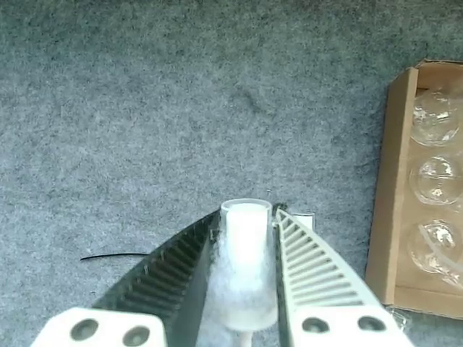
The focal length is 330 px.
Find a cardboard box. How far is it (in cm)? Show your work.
Location: (394, 188)
Edges: (414, 66), (414, 311)
Span in pixels = 311 - 66 = 245 px
Physical span ≈ 15.3 cm
Distance = focal length · physical span / span in pixels = 330 · 15.3 / 245 = 20.6 cm
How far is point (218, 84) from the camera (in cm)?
25.4
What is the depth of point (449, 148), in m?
0.24
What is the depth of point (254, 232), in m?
0.12
